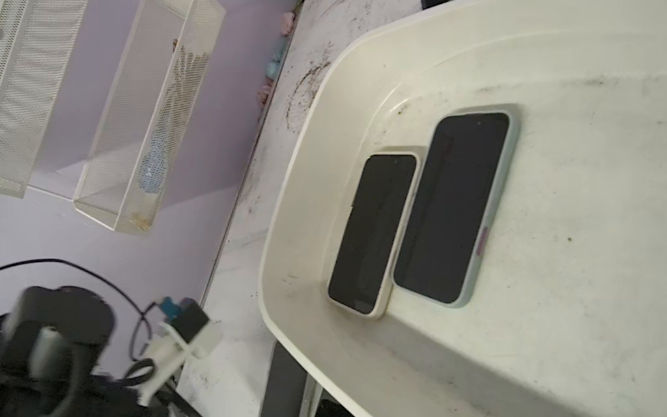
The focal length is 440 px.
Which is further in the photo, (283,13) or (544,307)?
(283,13)

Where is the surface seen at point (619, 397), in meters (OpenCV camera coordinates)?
(0.155, 0.099, 0.273)

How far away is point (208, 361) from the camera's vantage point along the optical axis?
0.630m

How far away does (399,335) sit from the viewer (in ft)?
1.292

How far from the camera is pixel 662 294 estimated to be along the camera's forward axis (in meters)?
0.275

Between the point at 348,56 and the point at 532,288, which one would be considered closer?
the point at 532,288

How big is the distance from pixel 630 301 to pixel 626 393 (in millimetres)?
48

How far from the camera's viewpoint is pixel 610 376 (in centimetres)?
27.9

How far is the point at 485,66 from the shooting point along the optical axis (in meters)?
0.396

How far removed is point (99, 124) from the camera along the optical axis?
629 millimetres

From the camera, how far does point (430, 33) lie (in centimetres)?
38.7

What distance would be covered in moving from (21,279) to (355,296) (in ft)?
1.738

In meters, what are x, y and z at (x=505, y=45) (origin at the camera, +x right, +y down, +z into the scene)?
(0.125, -0.115, 0.365)

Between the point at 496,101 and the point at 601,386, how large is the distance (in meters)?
0.214

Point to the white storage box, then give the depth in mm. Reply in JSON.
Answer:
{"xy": [486, 10], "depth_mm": 339}

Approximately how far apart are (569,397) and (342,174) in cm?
28.2

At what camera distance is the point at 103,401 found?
330 millimetres

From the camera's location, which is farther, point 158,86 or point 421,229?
point 158,86
